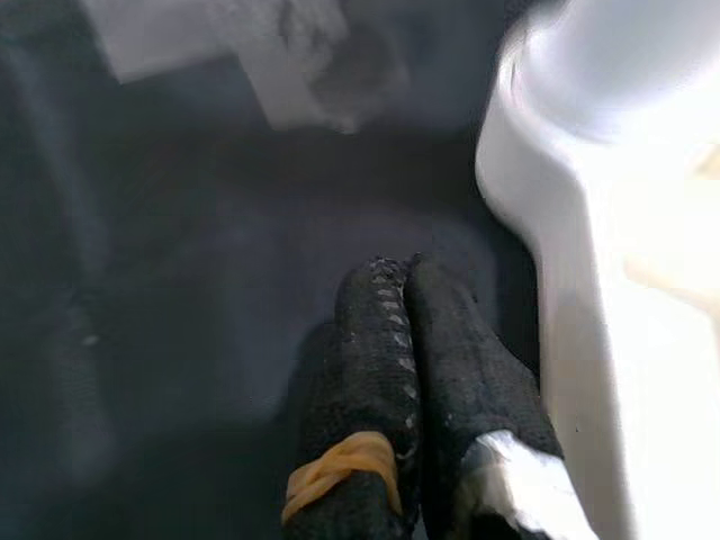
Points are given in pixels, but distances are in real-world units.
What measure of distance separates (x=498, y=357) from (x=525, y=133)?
3.00 inches

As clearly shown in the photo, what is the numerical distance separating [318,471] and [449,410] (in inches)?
0.75

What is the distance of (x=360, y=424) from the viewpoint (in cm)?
5.7

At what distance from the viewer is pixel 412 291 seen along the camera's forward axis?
66mm

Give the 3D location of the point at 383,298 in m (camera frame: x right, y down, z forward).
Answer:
(0.003, 0.004, 0.060)

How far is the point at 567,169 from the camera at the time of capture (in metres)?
0.125

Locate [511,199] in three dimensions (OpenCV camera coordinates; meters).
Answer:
(0.039, -0.017, 0.118)

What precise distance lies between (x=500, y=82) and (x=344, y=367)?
0.365 ft

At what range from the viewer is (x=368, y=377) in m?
0.061

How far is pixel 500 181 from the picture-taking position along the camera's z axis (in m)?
0.121

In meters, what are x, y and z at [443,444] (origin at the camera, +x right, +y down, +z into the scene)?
(0.011, 0.023, 0.058)

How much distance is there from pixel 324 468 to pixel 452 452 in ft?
0.056

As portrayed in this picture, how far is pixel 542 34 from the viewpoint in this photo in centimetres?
9.7

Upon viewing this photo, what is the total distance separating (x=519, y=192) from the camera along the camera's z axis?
11.7 cm

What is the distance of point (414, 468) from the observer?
57mm

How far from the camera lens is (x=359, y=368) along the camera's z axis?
62 millimetres
